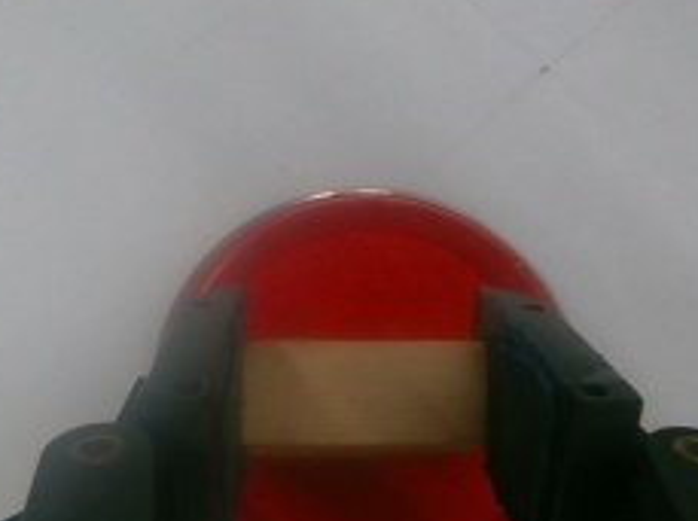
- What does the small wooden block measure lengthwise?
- close to 1.2 in
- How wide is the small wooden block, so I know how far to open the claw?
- Close to 0.6 in.
